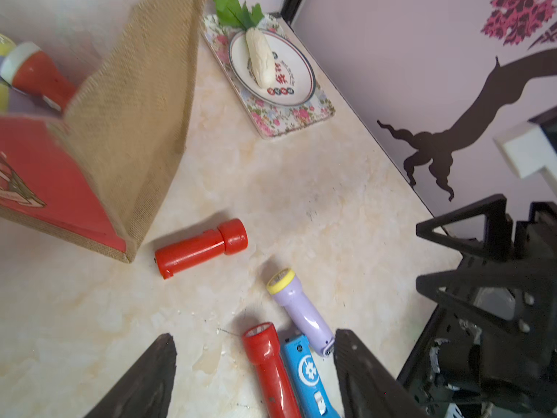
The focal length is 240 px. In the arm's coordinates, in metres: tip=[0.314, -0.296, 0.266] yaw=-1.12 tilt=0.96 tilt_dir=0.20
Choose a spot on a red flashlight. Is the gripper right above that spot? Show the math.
Red flashlight: at (261, 339)
Going straight down, the gripper lands at: (187, 340)
Offset right in the image ≈ 0.085 m
Offset up in the image ≈ 0.001 m
Image right, in the arm's axes = (cos(yaw), sin(yaw)) = (cos(-1.12), sin(-1.12)) = (0.436, -0.900)
Image up, in the arm's axes = (-sin(yaw), cos(yaw)) = (0.900, 0.436)
Move = offset right * image right + offset up * image up = 0.085 * (0.436, -0.900) + 0.001 * (0.900, 0.436) = (0.038, -0.076) m
New position = tip + move = (0.314, -0.296) + (0.038, -0.076) = (0.352, -0.372) m
Distance to move = sqrt(0.038^2 + (-0.076)^2) = 0.085 m
Lined up (within 0.02 m)? 0.085 >= 0.02, so no
